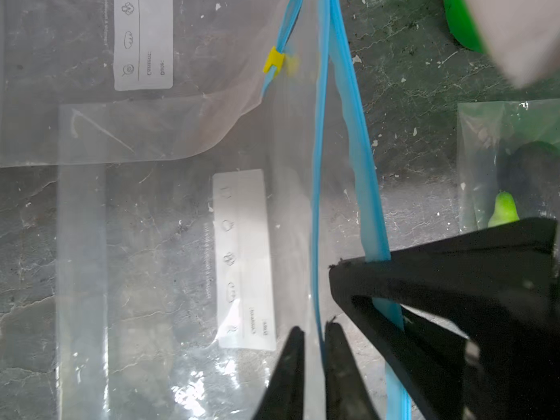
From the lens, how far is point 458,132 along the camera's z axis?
0.719ft

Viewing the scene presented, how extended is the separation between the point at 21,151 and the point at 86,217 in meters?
0.080

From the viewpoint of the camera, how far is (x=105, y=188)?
0.845 ft

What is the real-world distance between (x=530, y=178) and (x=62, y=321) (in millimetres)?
404

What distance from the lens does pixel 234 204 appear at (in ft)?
0.800

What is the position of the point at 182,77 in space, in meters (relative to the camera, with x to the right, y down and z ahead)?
(-0.086, -0.112, 0.249)

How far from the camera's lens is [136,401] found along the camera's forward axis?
0.255 metres

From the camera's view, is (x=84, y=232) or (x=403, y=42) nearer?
(x=403, y=42)

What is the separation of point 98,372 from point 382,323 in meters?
0.263

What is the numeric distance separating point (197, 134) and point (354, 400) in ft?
0.752

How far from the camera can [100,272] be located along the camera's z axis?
0.258 m

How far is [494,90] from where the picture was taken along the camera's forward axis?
21.6cm

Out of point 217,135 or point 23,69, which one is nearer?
point 217,135

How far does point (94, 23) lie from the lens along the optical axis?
10.18 inches

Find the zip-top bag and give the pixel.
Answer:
[367, 179]

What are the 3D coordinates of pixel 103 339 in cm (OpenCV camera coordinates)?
(-14.7, 10.1, 25.8)

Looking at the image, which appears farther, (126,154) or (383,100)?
(126,154)

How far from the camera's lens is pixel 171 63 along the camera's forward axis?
0.821ft
